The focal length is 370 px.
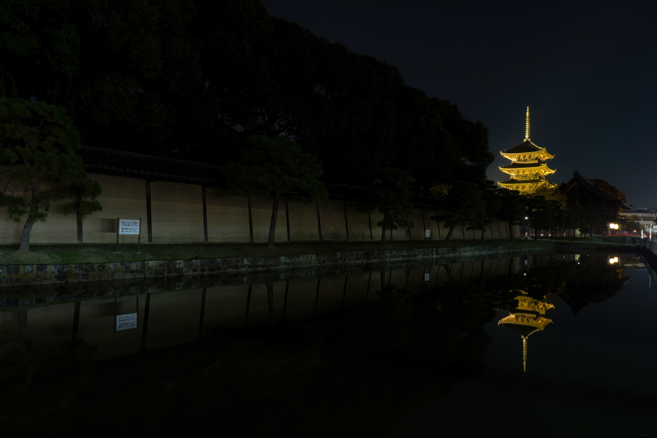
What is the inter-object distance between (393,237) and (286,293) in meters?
21.0

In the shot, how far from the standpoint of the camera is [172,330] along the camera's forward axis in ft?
22.5

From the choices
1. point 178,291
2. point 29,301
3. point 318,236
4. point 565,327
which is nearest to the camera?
point 565,327

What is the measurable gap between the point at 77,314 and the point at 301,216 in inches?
664

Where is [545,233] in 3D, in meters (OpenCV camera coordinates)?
(39.19, 2.57, 67.06)

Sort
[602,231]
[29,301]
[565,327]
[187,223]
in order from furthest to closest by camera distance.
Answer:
[602,231], [187,223], [29,301], [565,327]

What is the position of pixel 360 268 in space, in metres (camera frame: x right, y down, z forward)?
(1.60, 2.48, 18.45)

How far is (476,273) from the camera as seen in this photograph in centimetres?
1730

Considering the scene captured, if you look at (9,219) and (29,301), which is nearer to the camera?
(29,301)

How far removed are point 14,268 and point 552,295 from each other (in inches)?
654

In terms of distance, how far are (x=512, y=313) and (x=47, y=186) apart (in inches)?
695

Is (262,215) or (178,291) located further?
(262,215)

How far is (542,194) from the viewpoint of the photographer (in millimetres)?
59125

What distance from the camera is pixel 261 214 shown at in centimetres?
2242

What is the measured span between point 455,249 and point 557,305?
20150 millimetres

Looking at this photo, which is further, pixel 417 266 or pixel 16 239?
pixel 417 266

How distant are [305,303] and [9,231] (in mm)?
13207

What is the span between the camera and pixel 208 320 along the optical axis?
7.58m

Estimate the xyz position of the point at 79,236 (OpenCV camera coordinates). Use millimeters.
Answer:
(-10738, 765, 16000)

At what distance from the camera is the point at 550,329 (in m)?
7.31

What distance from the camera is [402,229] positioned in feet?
106

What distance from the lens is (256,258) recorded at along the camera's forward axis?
55.6 feet

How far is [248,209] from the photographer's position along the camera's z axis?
22.0 m
